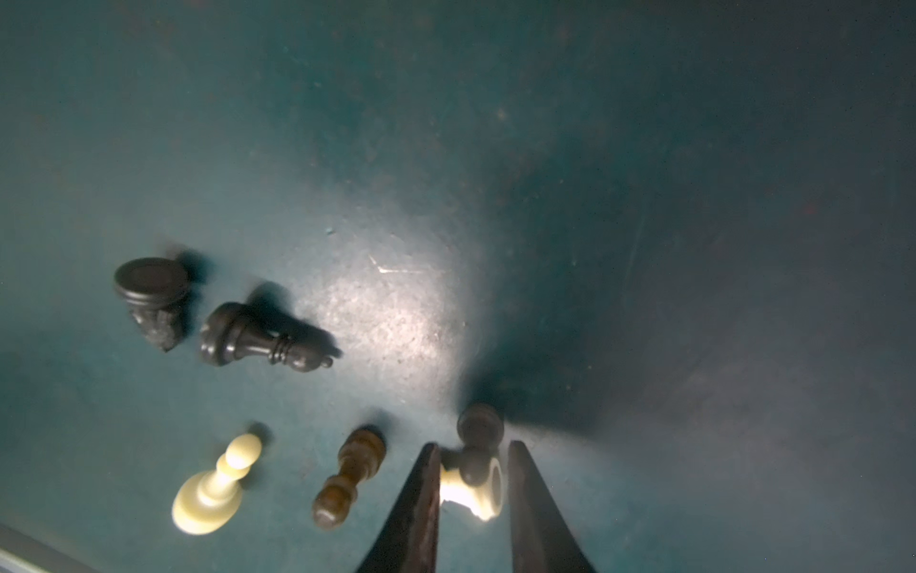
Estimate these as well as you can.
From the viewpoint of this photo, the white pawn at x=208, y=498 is 12 centimeters away.
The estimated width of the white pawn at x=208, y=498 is 2 centimeters.
